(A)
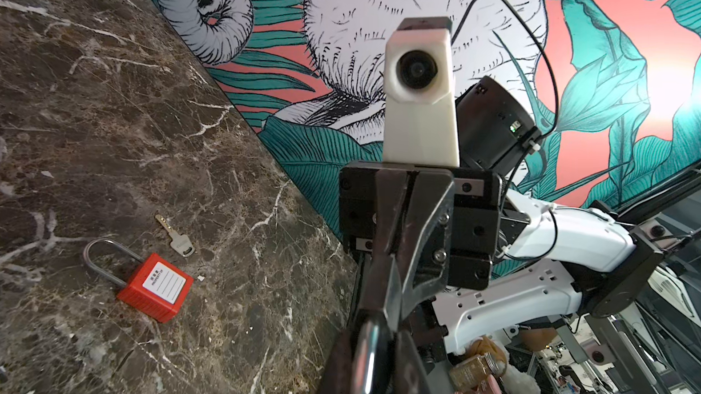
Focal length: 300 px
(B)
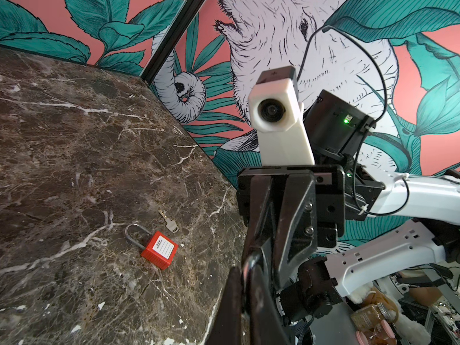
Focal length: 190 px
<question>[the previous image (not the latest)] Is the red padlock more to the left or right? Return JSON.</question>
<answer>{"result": "left"}</answer>
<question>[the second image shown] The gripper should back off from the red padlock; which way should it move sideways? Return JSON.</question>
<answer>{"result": "right"}</answer>
